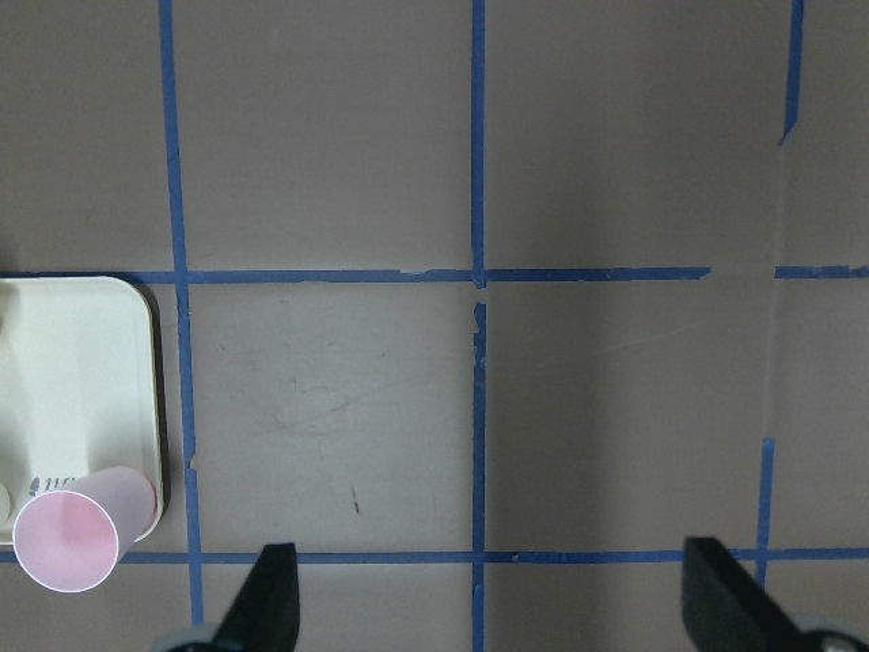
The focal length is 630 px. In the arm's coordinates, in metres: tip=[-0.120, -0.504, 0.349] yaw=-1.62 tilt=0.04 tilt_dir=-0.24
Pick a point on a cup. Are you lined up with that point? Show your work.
Cup: pixel (76, 529)
Where the gripper would land: (454, 365)
Offset right in the picture ≈ -0.292 m
Offset up in the picture ≈ -0.114 m
Picture right, in the arm's axes = (cos(yaw), sin(yaw)) = (cos(-1.62), sin(-1.62)) = (-0.049, -0.999)
Picture up, in the arm's axes = (-sin(yaw), cos(yaw)) = (0.999, -0.049)
Move = offset right × picture right + offset up × picture up = -0.292 × (-0.049, -0.999) + (-0.114) × (0.999, -0.049) = (-0.100, 0.297) m
Goal = tip + move = (-0.120, -0.504) + (-0.100, 0.297) = (-0.220, -0.207) m
Distance to move = √((-0.100)² + 0.297²) = 0.313 m
Lined up (within 0.02 m)? 0.313 ≥ 0.02, so no
